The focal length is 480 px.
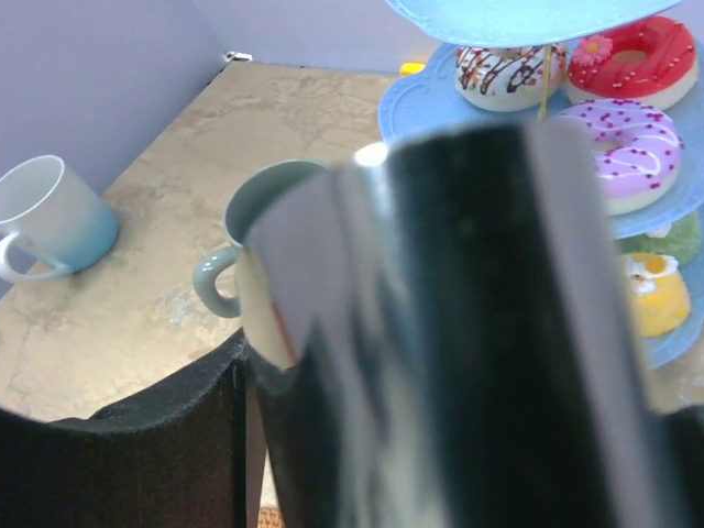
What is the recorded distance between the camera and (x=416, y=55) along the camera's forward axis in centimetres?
55.0

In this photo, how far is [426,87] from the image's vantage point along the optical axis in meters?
0.330

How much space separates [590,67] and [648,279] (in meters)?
0.129

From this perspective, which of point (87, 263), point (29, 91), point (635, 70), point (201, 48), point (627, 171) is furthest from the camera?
point (201, 48)

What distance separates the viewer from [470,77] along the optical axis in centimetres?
29.7

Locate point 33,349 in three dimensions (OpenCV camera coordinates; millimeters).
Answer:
(-298, 80, 445)

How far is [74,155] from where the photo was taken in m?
0.573

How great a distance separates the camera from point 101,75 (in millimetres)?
580

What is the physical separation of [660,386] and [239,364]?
0.280 metres

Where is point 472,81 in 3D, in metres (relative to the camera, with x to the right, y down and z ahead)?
(0.075, -0.113, 0.296)

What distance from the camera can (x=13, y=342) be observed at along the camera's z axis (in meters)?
0.457

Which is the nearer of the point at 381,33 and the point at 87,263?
the point at 87,263

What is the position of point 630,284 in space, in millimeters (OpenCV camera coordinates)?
(166, 12, 281)

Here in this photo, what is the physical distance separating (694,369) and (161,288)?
421 millimetres

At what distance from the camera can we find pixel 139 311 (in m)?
0.436

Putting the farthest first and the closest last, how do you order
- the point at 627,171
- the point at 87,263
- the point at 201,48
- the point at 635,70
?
the point at 201,48
the point at 87,263
the point at 635,70
the point at 627,171

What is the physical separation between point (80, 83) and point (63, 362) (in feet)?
1.097

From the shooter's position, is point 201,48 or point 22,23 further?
point 201,48

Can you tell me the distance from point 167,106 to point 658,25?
58.7cm

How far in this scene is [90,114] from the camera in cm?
57.8

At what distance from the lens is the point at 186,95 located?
0.682 metres

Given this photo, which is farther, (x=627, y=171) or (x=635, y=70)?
(x=635, y=70)

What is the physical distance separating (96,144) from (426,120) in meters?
0.460
